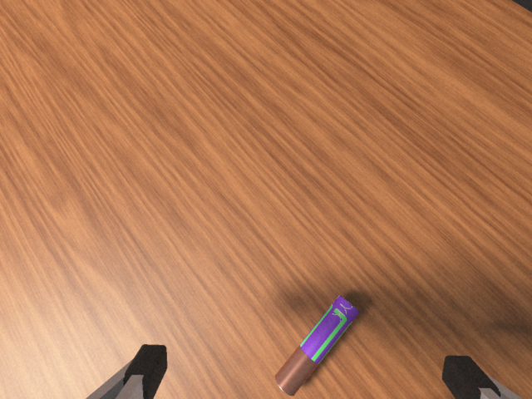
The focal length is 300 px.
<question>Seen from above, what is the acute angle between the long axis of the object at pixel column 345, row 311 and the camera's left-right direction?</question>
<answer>about 49°</answer>
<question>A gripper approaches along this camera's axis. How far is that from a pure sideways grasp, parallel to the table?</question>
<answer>about 73°</answer>
